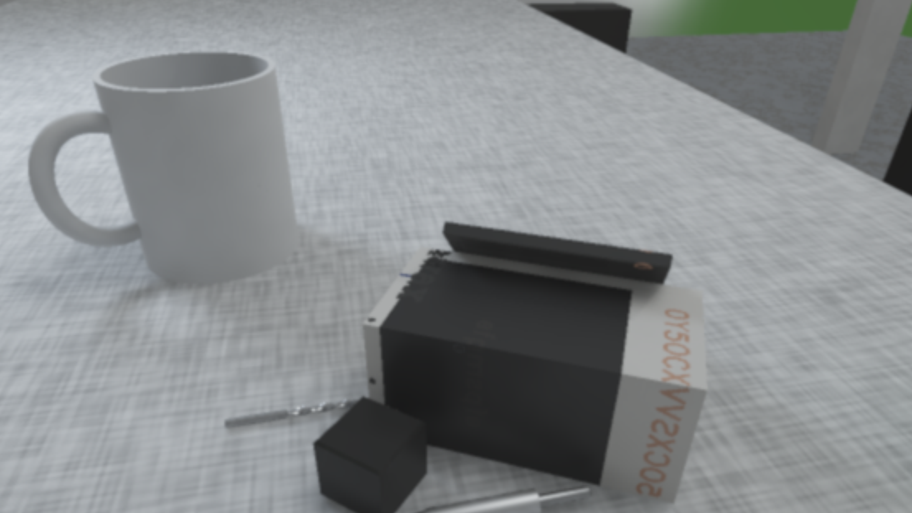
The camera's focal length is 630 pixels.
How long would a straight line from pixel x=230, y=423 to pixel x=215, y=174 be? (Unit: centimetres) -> About 12 cm
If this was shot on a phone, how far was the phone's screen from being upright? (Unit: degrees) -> About 29 degrees
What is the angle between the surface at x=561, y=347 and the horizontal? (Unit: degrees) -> About 0 degrees
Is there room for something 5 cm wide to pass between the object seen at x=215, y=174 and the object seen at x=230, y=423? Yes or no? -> Yes
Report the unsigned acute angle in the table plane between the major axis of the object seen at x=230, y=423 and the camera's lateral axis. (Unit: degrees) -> About 14 degrees
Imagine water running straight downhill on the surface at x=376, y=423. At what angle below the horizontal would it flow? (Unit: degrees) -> About 0 degrees
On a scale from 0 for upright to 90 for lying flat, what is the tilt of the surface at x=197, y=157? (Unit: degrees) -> About 0 degrees
